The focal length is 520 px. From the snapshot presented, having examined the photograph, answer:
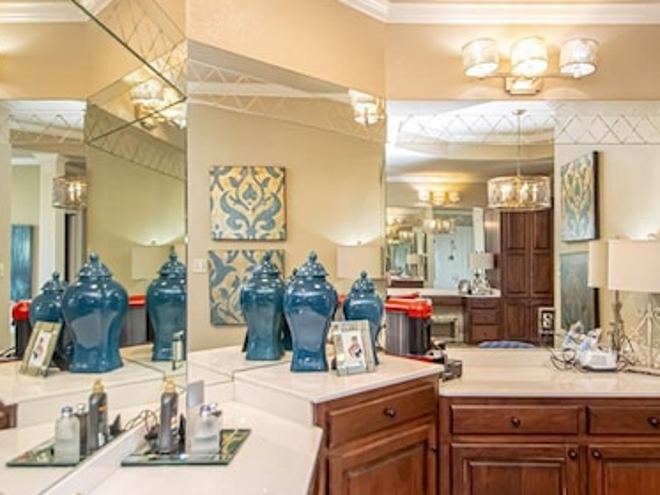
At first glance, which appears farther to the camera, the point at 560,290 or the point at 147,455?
the point at 560,290

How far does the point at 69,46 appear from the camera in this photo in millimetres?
1299

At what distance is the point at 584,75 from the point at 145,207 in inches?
90.8

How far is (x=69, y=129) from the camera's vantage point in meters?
1.34

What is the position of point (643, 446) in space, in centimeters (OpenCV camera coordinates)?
(140, 89, 221)

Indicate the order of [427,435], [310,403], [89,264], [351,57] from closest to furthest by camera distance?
[89,264] → [310,403] → [427,435] → [351,57]

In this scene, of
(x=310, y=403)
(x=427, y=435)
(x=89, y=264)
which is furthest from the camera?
(x=427, y=435)

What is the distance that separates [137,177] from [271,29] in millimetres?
1061

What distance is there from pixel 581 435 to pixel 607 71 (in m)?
1.90

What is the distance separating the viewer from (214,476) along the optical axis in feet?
4.59

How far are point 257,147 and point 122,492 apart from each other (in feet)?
4.93

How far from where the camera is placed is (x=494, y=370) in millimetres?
2694

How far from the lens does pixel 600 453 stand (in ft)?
7.29

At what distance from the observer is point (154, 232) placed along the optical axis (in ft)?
5.94

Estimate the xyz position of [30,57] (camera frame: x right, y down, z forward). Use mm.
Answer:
(-637, -407, 1169)

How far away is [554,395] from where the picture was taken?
7.37 ft

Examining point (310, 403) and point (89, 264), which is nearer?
point (89, 264)

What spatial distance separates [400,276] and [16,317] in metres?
1.92

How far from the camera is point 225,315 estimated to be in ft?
7.50

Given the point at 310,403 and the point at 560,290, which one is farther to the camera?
the point at 560,290

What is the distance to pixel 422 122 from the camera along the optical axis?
9.30 feet

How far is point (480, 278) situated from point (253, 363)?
52.3 inches

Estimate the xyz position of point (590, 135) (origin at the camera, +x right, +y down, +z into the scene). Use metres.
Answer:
(1.44, -0.62, 2.79)
